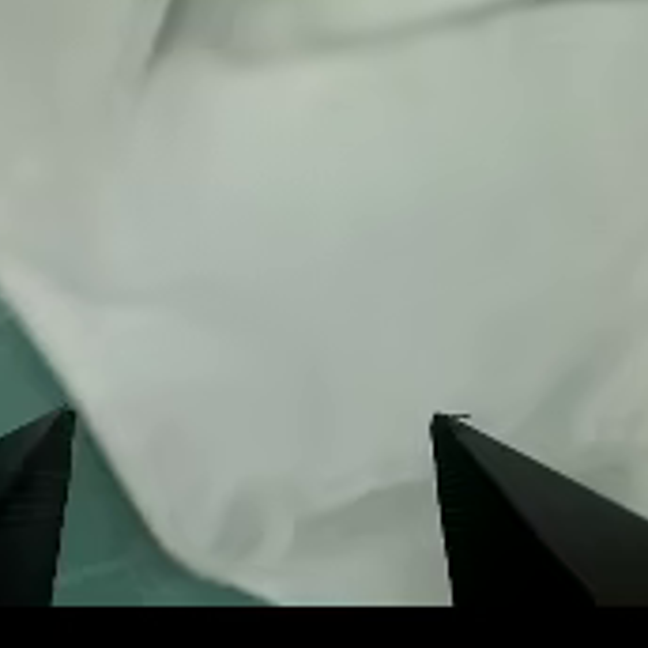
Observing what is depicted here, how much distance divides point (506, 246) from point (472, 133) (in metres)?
0.045

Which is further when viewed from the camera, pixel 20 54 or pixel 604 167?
pixel 604 167

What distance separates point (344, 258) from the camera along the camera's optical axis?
24.9cm

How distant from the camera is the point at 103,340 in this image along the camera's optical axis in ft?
0.755

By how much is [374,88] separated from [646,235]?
12.4cm

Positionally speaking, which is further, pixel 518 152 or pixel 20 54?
pixel 518 152

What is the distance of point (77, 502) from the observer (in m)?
0.262

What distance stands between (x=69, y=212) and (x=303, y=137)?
0.193 feet

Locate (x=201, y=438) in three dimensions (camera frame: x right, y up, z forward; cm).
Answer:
(-3.6, -3.4, 26.8)

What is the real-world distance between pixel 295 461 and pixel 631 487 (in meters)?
0.179

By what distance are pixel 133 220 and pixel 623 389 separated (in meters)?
0.215

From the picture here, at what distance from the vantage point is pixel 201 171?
0.696 ft

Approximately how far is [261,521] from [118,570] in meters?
0.049

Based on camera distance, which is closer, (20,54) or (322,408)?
(20,54)

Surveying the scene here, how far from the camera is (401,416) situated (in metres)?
0.302

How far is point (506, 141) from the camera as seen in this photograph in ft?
0.814

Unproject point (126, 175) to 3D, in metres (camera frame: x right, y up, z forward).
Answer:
(-0.045, 0.034, 0.204)

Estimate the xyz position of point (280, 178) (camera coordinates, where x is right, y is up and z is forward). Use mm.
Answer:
(-11, 36, 224)

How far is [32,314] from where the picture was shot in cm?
21.6

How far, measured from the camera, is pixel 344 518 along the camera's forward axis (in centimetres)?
32.4

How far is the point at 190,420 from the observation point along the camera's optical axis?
0.857 feet
